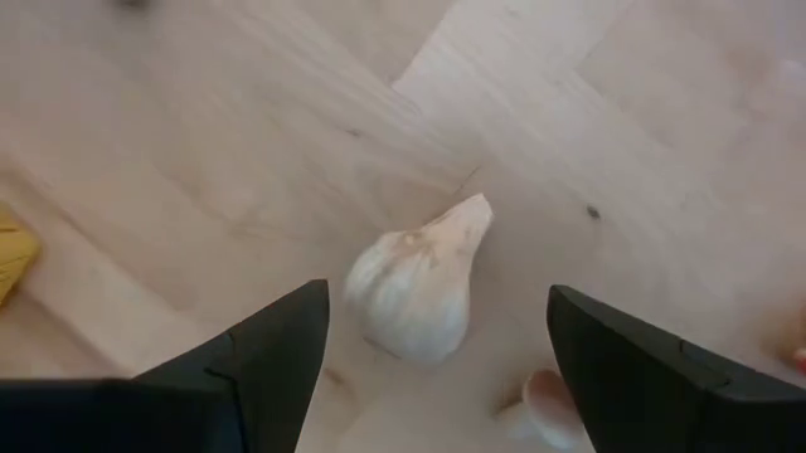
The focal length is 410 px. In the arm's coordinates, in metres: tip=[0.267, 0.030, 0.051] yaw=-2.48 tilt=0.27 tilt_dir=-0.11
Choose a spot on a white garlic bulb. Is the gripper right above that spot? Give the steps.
White garlic bulb: pixel (414, 283)
Going straight down, the gripper lands at: (453, 265)
Gap right in the picture: about -0.011 m
Gap up in the picture: about -0.005 m
Picture right, in the arm's axes = (cos(yaw), sin(yaw)) = (cos(-2.48), sin(-2.48)) = (-0.789, -0.614)
Picture up, in the arm's axes = (-sin(yaw), cos(yaw)) = (0.614, -0.789)
Move = gap right * picture right + gap up * picture up = -0.011 * (-0.789, -0.614) + (-0.005) * (0.614, -0.789) = (0.006, 0.011) m
Goal = tip + move = (0.267, 0.030) + (0.006, 0.011) = (0.273, 0.041) m
Length of the move = sqrt(0.006^2 + 0.011^2) = 0.013 m
Lined up (within 0.02 m)? 0.013 < 0.02, so yes
